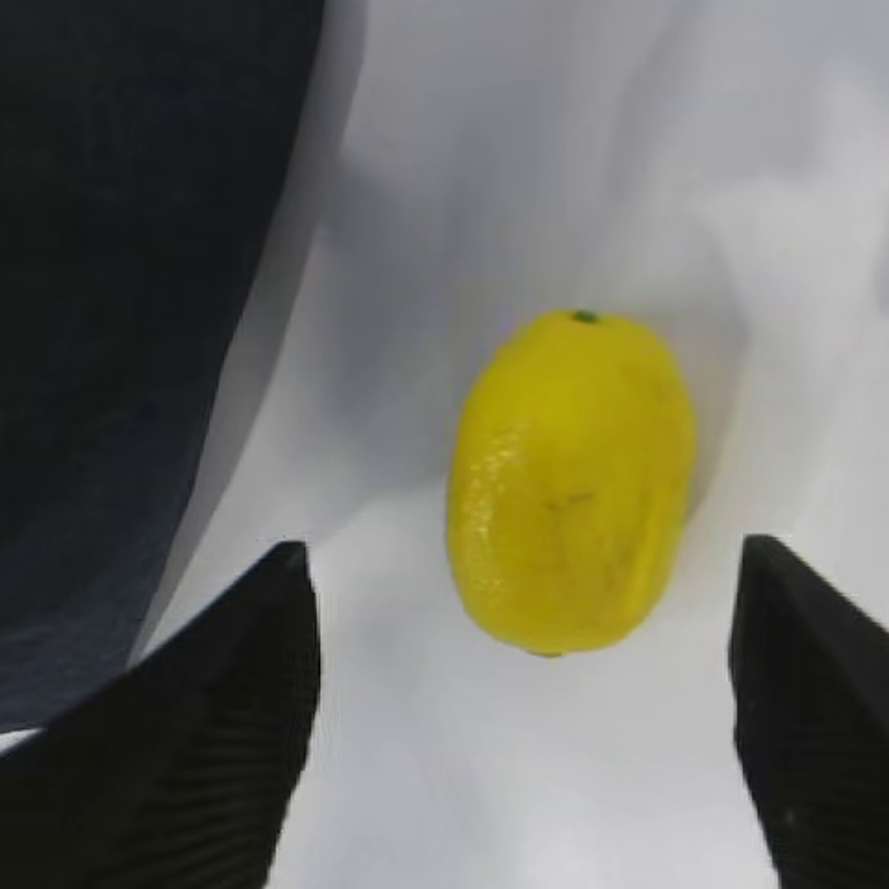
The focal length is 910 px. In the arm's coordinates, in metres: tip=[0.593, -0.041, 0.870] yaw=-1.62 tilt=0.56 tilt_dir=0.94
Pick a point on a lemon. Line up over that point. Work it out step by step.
Lemon: pixel (569, 486)
Going straight down, the gripper lands at: (657, 507)
Error right in the image ≈ -0.014 m
Error up in the image ≈ 0.005 m
Image right, in the arm's axes = (cos(yaw), sin(yaw)) = (cos(-1.62), sin(-1.62)) = (-0.049, -0.999)
Image up, in the arm's axes = (-sin(yaw), cos(yaw)) = (0.999, -0.049)
Move = error right × image right + error up × image up = -0.014 × (-0.049, -0.999) + 0.005 × (0.999, -0.049) = (0.006, 0.014) m
New position = tip + move = (0.593, -0.041) + (0.006, 0.014) = (0.599, -0.027) m
Length of the move = √(0.006² + 0.014²) = 0.015 m
Lined up before the move (within 0.02 m)? 0.015 < 0.02, so yes
